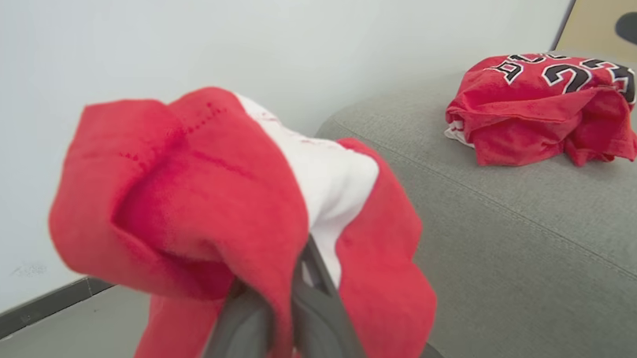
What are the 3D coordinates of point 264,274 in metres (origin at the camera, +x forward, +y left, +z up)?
(0.071, 0.010, -0.018)

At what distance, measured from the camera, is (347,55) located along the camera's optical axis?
0.814 m

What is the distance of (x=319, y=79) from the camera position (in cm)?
78.7

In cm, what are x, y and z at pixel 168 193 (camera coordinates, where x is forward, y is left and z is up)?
(7.6, 3.0, -0.3)

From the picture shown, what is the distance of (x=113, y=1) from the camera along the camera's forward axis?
0.456 metres

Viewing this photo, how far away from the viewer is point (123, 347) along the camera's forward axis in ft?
1.829

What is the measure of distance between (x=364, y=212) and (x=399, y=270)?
2.0cm

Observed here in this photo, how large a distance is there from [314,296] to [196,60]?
0.572 m

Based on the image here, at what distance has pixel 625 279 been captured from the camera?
1.138 ft

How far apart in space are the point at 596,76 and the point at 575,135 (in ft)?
0.249

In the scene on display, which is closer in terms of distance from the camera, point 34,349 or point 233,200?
point 233,200

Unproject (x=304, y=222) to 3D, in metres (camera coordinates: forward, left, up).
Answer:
(0.082, 0.003, -0.009)

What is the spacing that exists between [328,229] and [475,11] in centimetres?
119.9

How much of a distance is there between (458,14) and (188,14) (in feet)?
2.599

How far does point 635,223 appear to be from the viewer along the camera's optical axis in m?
0.372

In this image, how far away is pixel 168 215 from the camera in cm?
7.4

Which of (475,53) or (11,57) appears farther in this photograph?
(475,53)

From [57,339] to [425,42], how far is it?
1.016 m

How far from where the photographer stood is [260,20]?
0.622 meters

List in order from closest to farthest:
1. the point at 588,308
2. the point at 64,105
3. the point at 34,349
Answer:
the point at 588,308
the point at 64,105
the point at 34,349

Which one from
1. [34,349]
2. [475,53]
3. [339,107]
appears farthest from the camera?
[475,53]

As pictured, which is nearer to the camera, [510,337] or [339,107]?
[510,337]

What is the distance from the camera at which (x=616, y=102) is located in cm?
40.0
